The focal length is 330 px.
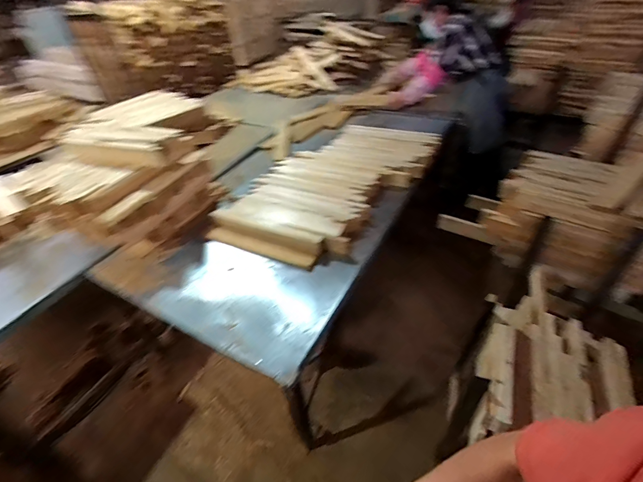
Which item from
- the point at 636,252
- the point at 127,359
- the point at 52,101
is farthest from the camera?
the point at 52,101

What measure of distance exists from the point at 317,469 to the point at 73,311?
4.592 feet

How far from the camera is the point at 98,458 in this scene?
1.308m

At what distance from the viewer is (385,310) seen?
177.0 cm

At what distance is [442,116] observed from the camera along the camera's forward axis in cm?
200.9

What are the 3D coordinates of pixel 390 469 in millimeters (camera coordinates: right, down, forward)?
(259, 859, 1231)

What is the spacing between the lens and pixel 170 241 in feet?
4.225

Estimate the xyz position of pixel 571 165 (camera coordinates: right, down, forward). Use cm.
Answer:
(103.5, -31.2, 136.0)

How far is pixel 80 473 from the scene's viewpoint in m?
1.251

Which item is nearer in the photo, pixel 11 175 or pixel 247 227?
pixel 247 227

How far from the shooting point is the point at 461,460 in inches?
16.52

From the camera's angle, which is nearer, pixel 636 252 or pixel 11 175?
pixel 636 252

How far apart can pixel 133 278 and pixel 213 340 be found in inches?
18.11

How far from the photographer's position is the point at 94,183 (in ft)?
3.859

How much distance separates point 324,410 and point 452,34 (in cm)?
224.5

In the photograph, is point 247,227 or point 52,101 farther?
point 52,101

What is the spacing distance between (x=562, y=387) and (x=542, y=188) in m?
0.711

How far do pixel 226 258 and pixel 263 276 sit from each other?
0.534 feet

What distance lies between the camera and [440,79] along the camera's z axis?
208.5 cm

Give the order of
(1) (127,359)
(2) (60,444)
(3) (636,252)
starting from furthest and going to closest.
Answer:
(1) (127,359) > (2) (60,444) > (3) (636,252)

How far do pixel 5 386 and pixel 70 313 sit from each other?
0.442 m

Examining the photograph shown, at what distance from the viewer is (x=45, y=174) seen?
1.253 m

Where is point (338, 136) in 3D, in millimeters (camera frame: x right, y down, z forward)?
(98, -610, 1922)
